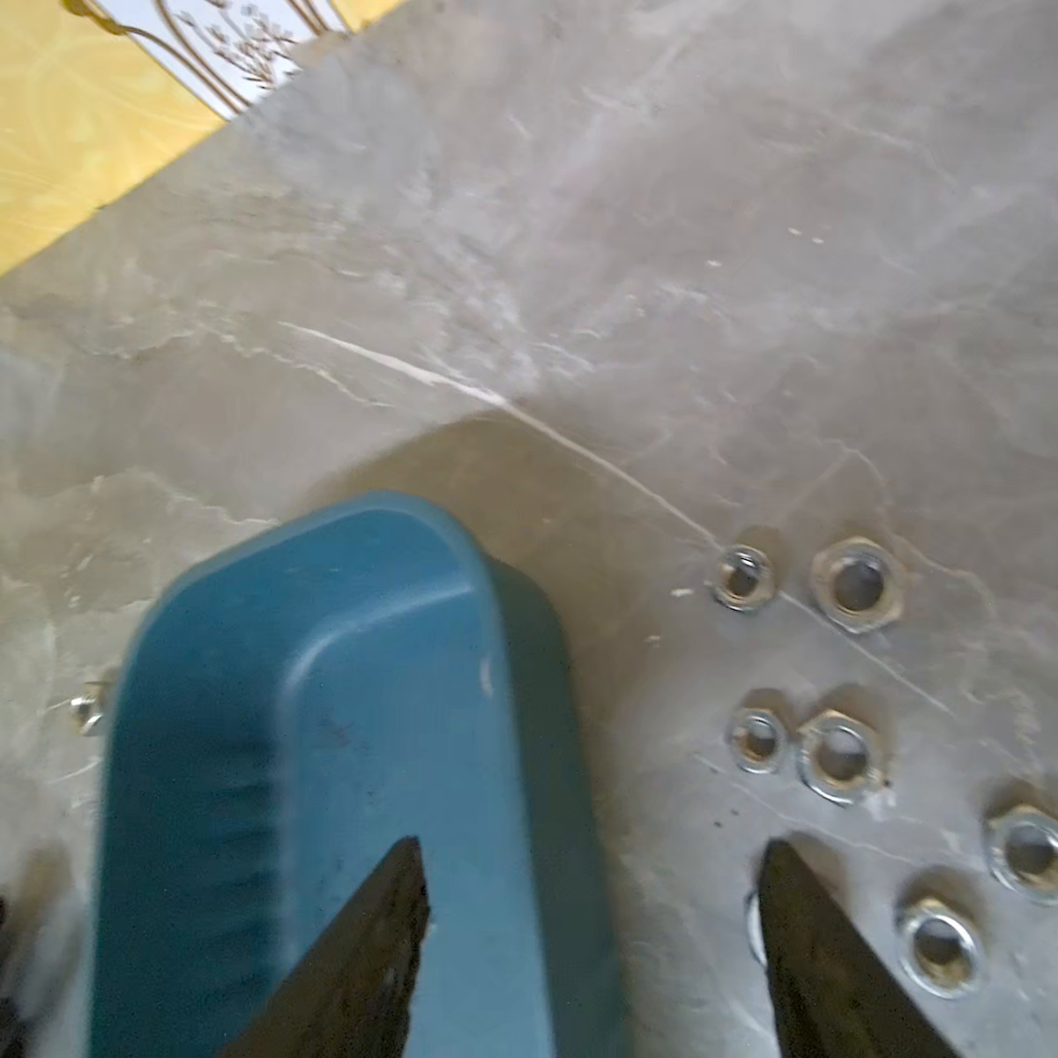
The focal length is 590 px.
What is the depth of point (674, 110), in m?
0.247
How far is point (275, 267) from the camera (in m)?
0.342
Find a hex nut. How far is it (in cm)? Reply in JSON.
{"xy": [1030, 839], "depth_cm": 15.0}
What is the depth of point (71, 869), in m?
0.305
